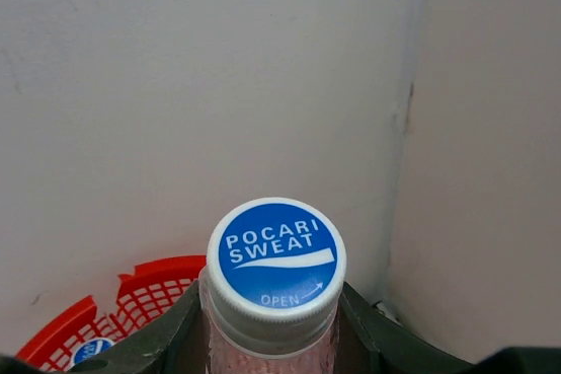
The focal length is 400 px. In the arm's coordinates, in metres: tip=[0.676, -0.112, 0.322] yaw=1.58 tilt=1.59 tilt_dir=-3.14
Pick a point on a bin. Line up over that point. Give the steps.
Bin: at (157, 298)
Where the gripper would land: (269, 290)
Error right in the image ≈ -0.097 m
Error up in the image ≈ 0.084 m (measured in the arm's xy plane; from this camera angle, the point appears below the landing spot)
Image right, in the arm's axes = (cos(yaw), sin(yaw)) = (cos(1.58), sin(1.58)) = (-0.009, 1.000)
Image up, in the arm's axes = (-sin(yaw), cos(yaw)) = (-1.000, -0.009)
Move = error right * image right + error up * image up = -0.097 * (-0.009, 1.000) + 0.084 * (-1.000, -0.009) = (-0.083, -0.098) m
Goal = tip + move = (0.676, -0.112) + (-0.083, -0.098) = (0.593, -0.210) m
Distance to move = sqrt((-0.083)^2 + (-0.098)^2) = 0.128 m
Lined up before the move (within 0.02 m)? 0.128 >= 0.02, so no
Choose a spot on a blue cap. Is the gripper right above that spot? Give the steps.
Blue cap: at (275, 255)
Where the gripper would land: (269, 290)
Error right in the image ≈ 0.005 m
Error up in the image ≈ -0.018 m (measured in the arm's xy plane; from this camera angle, the point appears above the landing spot)
Image right, in the arm's axes = (cos(yaw), sin(yaw)) = (cos(1.58), sin(1.58)) = (-0.009, 1.000)
Image up, in the arm's axes = (-sin(yaw), cos(yaw)) = (-1.000, -0.009)
Move = error right * image right + error up * image up = 0.005 * (-0.009, 1.000) + (-0.018) * (-1.000, -0.009) = (0.018, 0.005) m
Goal = tip + move = (0.676, -0.112) + (0.018, 0.005) = (0.694, -0.107) m
Distance to move = sqrt(0.018^2 + 0.005^2) = 0.019 m
Lined up (within 0.02 m)? 0.019 < 0.02, so yes
